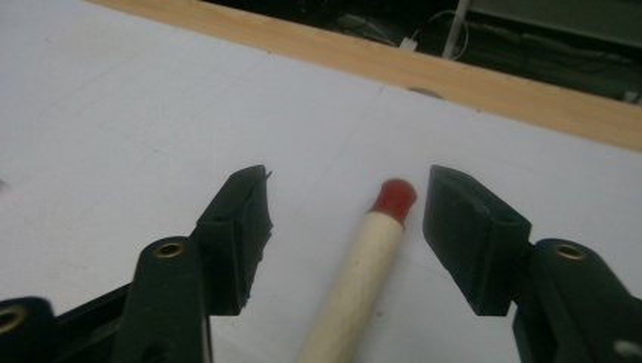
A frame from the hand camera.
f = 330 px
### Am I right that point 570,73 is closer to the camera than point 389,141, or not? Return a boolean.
False

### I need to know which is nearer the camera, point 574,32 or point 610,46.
Point 574,32.

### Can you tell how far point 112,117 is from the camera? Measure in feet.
Approximately 0.9 feet.

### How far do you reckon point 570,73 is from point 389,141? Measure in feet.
Approximately 5.5 feet.

